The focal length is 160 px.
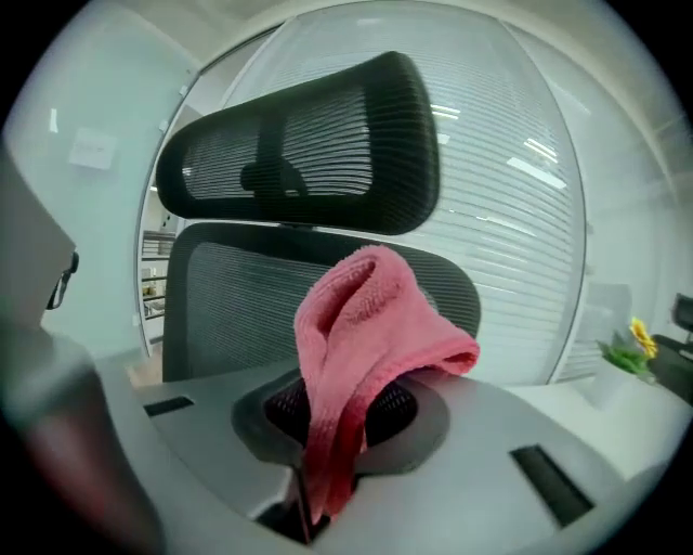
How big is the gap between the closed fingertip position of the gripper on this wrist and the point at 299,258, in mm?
138

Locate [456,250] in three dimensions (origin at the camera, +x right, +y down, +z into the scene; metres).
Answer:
(0.178, -0.036, 0.240)

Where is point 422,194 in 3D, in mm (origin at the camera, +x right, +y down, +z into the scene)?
(50, -53, 98)

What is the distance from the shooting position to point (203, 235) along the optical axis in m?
0.249

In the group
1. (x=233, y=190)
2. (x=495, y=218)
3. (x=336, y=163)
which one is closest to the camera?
(x=336, y=163)

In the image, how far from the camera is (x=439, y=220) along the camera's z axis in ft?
0.808

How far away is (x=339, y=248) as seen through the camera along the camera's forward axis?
0.196m

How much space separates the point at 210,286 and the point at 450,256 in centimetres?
39.4

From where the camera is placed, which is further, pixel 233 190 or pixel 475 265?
pixel 475 265

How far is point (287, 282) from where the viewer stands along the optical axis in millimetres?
208

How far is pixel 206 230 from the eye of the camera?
0.815ft

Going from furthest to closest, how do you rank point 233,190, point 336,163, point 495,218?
1. point 495,218
2. point 233,190
3. point 336,163

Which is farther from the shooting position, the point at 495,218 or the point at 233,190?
the point at 495,218

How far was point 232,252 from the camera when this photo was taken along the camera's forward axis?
22.1 centimetres

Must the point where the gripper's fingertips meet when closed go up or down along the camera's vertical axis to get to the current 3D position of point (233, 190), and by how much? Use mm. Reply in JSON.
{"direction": "up", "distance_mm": 155}

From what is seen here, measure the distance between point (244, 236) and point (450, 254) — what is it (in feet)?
1.090

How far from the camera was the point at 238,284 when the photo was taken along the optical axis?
0.209 metres

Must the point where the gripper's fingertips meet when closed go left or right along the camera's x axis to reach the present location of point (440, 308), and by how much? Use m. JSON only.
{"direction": "right", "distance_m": 0.103}

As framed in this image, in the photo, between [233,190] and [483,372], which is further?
[483,372]

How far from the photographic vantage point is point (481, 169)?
21.6 centimetres

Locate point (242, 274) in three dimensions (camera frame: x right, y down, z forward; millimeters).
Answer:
(-153, 3, 211)

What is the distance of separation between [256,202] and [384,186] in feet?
0.480

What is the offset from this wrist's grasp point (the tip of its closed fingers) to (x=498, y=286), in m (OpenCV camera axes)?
(0.266, -0.029, 0.117)

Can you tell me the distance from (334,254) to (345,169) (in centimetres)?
10.2

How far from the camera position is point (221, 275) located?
0.704 feet

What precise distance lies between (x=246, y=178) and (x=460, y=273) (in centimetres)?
25.6

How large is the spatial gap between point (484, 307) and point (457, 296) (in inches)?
5.93
